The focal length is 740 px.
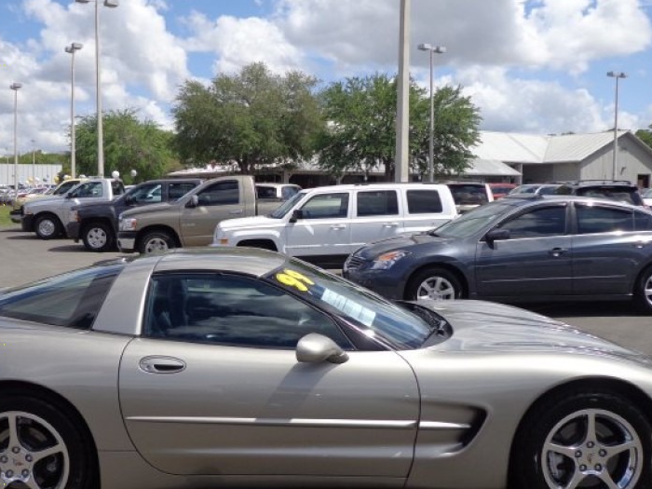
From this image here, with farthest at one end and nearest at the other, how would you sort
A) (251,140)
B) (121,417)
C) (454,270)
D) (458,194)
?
1. (251,140)
2. (458,194)
3. (454,270)
4. (121,417)

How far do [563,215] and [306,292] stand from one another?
6284 mm

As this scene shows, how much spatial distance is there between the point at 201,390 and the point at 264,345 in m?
0.39

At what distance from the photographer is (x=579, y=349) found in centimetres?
394

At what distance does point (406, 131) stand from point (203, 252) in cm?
1539

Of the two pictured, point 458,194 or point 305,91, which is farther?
point 305,91

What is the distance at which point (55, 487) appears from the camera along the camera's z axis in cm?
356

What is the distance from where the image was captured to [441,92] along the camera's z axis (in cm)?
4334

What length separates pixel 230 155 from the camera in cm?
4375

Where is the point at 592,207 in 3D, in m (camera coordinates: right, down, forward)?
(3.33, -0.47, 9.46)

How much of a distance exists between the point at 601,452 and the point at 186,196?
13720 mm

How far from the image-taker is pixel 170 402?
138 inches

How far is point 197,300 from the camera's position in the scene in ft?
12.6

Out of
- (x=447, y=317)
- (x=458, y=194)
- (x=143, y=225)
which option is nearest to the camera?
(x=447, y=317)

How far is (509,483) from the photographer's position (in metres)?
3.83

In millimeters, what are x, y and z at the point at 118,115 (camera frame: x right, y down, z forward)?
(-17563, -10896, 61772)

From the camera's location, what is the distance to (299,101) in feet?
147

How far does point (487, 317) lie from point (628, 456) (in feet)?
3.93

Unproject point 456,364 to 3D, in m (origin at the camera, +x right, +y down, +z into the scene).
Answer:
(0.64, 0.59, 3.70)

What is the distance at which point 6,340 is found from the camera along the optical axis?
3.61 meters

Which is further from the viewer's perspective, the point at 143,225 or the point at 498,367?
the point at 143,225

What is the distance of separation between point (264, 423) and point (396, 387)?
2.14ft

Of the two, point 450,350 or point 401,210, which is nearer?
point 450,350
